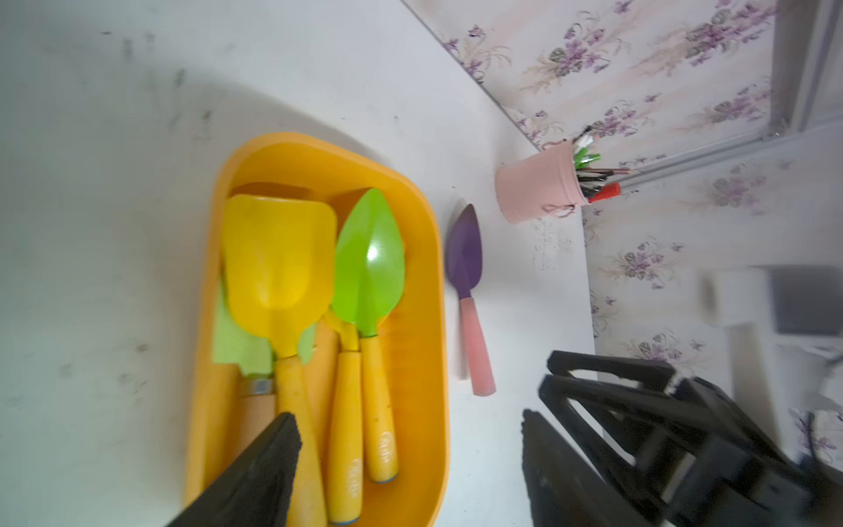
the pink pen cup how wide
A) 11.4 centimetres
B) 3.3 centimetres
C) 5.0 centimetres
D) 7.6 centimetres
A)
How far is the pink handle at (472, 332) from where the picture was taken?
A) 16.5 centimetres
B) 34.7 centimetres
B)
